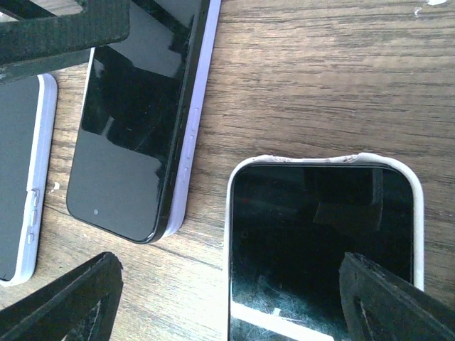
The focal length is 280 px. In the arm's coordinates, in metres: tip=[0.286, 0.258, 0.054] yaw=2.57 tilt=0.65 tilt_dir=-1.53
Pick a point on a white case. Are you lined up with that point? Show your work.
White case: at (364, 158)
Where the gripper would land if it went straight down: (256, 254)
Gap right in the picture ≈ 0.043 m
Gap up in the picture ≈ 0.040 m
Picture right, in the arm's axes = (cos(yaw), sin(yaw)) = (cos(2.57), sin(2.57)) = (-0.841, 0.541)
Picture up, in the arm's axes = (-sin(yaw), cos(yaw)) = (-0.541, -0.841)
Move = gap right · picture right + gap up · picture up = 0.043 · (-0.841, 0.541) + 0.040 · (-0.541, -0.841) = (-0.058, -0.010) m
New position = tip + move = (0.286, 0.258) + (-0.058, -0.010) = (0.228, 0.248) m
Length of the move = √((-0.058)² + (-0.010)²) = 0.059 m
Lined up (within 0.02 m)? 0.059 ≥ 0.02, so no
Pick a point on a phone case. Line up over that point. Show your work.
Phone case: at (25, 263)
Where the gripper would land if it went straight down: (256, 254)
Gap right in the picture ≈ -0.165 m
Gap up in the picture ≈ -0.022 m
Picture right, in the arm's axes = (cos(yaw), sin(yaw)) = (cos(2.57), sin(2.57)) = (-0.841, 0.541)
Picture up, in the arm's axes = (-sin(yaw), cos(yaw)) = (-0.541, -0.841)
Move = gap right · picture right + gap up · picture up = -0.165 · (-0.841, 0.541) + (-0.022) · (-0.541, -0.841) = (0.151, -0.071) m
New position = tip + move = (0.286, 0.258) + (0.151, -0.071) = (0.437, 0.187) m
Length of the move = √(0.151² + (-0.071)²) = 0.167 m
Lined up before moving (within 0.02 m)? 0.167 ≥ 0.02, so no
